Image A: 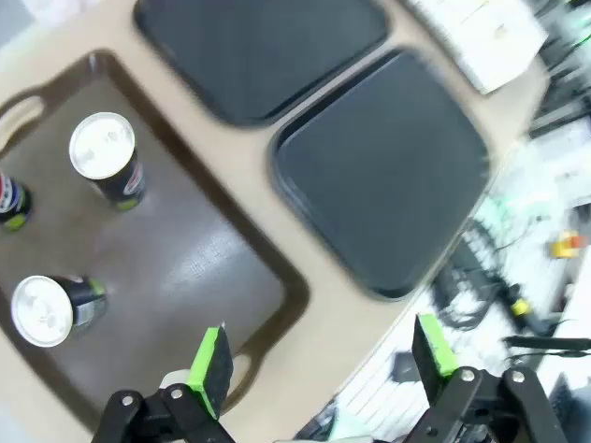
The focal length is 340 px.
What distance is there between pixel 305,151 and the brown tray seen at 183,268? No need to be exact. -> Estimated: 20 centimetres.
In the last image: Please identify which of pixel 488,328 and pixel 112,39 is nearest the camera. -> It looks like pixel 112,39 is nearer.
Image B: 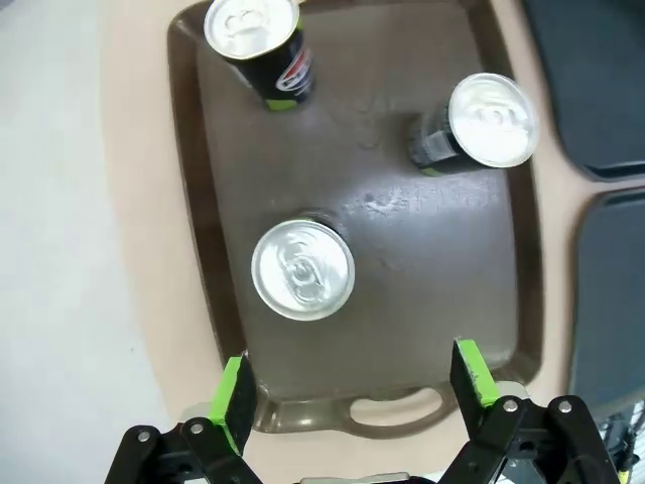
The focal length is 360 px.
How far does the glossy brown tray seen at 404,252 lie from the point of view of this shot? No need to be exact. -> It's 30 centimetres away.
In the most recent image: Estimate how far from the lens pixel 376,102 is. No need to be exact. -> It's roughly 28 centimetres from the lens.
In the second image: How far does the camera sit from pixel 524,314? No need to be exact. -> Close to 31 centimetres.
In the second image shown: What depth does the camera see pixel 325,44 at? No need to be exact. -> It's roughly 27 centimetres from the lens.
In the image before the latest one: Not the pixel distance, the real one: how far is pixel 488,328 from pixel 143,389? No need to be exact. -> Roughly 73 centimetres in a straight line.
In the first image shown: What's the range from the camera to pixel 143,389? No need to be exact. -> Depth: 30 centimetres.
